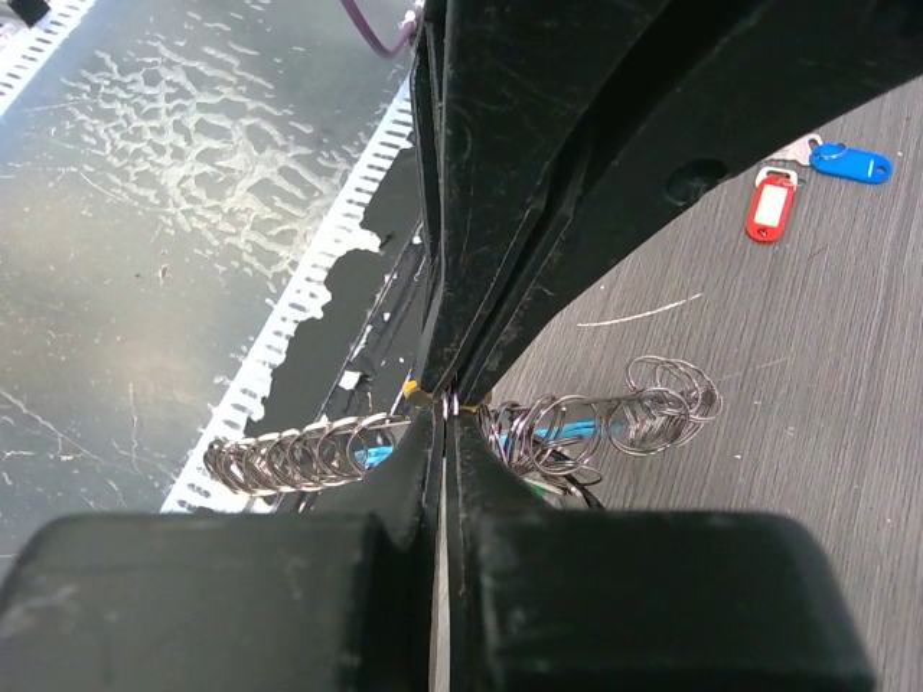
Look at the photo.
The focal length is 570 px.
Is the width of the red-tagged key at (776,183) greater than 0.37 in? (Y/N) Y
Relative to the blue-tagged key at (834,159), how far left/right, up/down and forward/back is the red-tagged key at (776,183), using the camera's directions? In inches, please. left: 1.6 in, down: 0.7 in, back: 0.1 in
